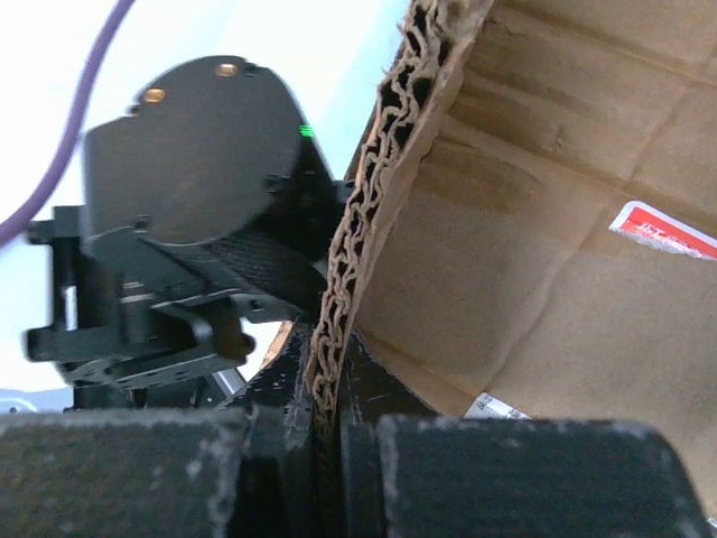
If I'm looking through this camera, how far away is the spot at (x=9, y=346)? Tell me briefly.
The camera sees the spot at (x=9, y=346) at a depth of 18.6 centimeters.
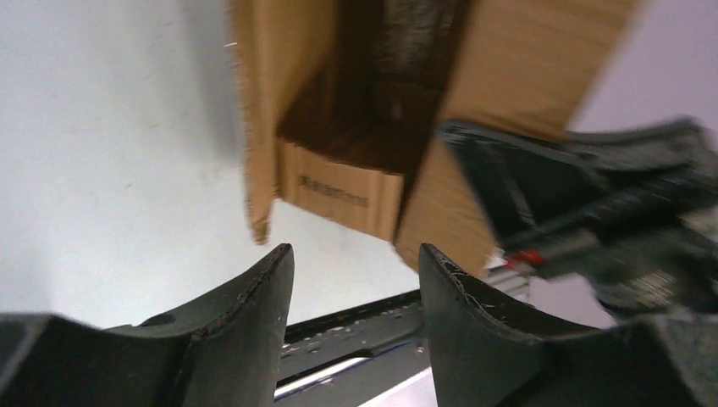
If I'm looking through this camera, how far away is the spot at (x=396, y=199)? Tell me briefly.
The camera sees the spot at (x=396, y=199) at a depth of 23.2 centimeters.
